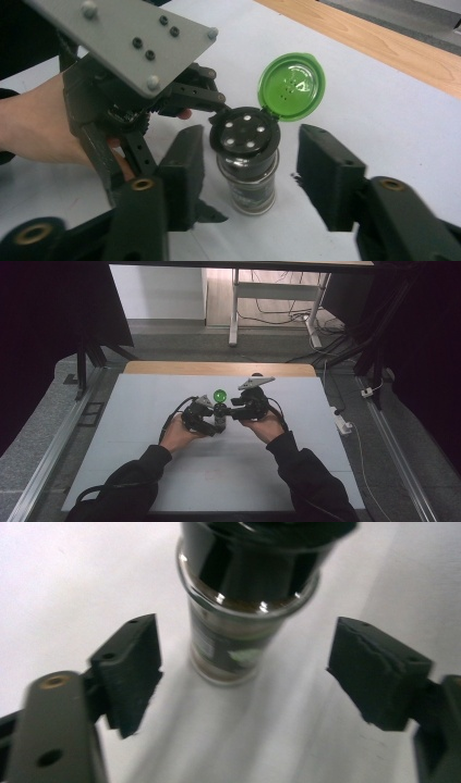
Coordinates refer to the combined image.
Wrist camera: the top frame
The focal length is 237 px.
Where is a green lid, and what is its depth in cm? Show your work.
Location: (291, 85)
Edges: (273, 113), (314, 55)
Span in the image = √((314 − 273)² + (113 − 55)²) = 71 px
True span ≈ 4.0 cm
Depth = focal length × true span ÷ span in the image = 237 × 4.0 ÷ 71 = 13.4 cm
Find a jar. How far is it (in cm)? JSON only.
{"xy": [249, 174], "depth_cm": 14.1}
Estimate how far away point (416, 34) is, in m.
1.12
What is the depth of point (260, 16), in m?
0.38
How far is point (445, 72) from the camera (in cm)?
29.9
